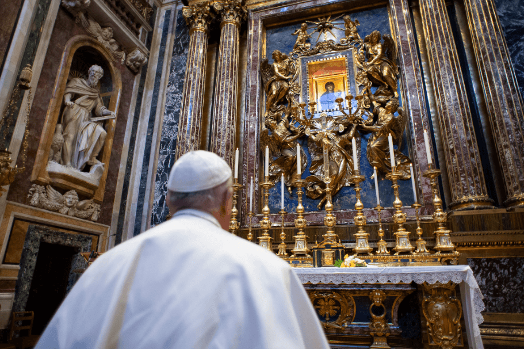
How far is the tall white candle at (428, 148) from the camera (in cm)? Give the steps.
Opposite edges: (425, 129), (430, 163)
Real size ≈ 37.4 cm
Size in pixels = sqrt((430 - 425)^2 + (163 - 129)^2) = 34 px
Focal length ≈ 350 px
Depth = focal length * real size / size in pixels = 350 * 37.4 / 34 = 385.0 cm
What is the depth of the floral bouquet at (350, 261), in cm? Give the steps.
Opposite edges: (334, 263), (366, 263)
Real size ≈ 32.5 cm
Size in pixels = 366 - 334 = 32 px
Depth = focal length * real size / size in pixels = 350 * 32.5 / 32 = 355.5 cm
